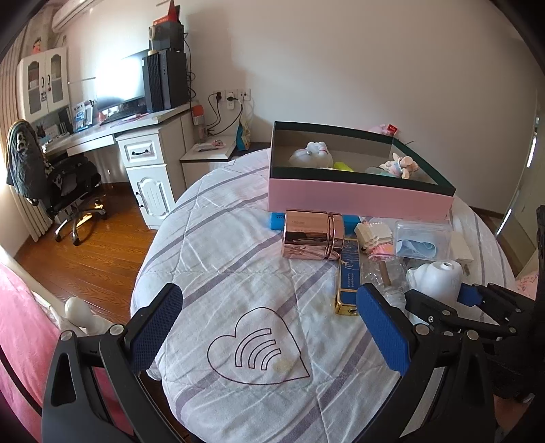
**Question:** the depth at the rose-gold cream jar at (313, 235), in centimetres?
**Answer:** The rose-gold cream jar at (313, 235) sits about 17.2 centimetres away.

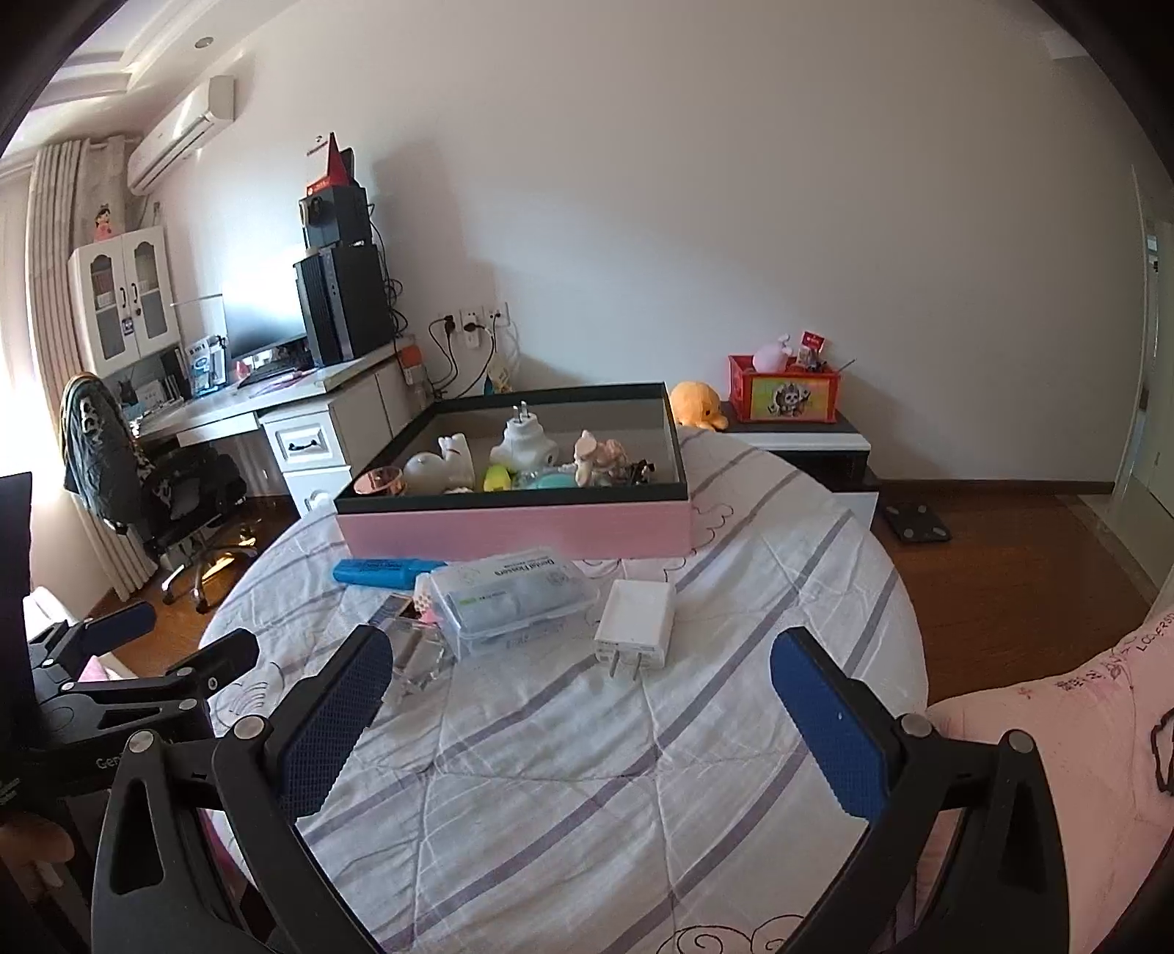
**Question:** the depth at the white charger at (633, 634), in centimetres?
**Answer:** The white charger at (633, 634) sits about 23.6 centimetres away.

